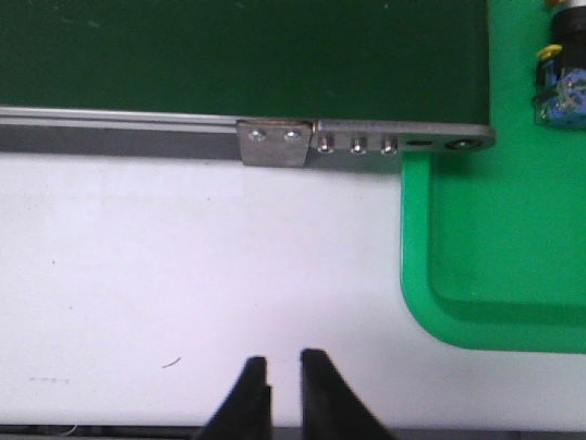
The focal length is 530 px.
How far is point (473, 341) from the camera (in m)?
0.26
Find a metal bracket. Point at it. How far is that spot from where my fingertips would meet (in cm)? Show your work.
Where the fingertips would meet: at (295, 395), depth ≈ 11.7 cm
Metal bracket: at (269, 142), depth ≈ 25.0 cm
Forward = object depth - fingertip depth = 25.0 - 11.7 = 13.3 cm
Right of the fingertips ≈ -0.9 cm
Down from the fingertips ≈ -8.2 cm
Total distance = √(forward² + right² + down²) = √(13.3² + (-0.9)² + (-8.2)²) = 15.7 cm
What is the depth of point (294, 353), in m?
0.28
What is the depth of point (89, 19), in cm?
23.1
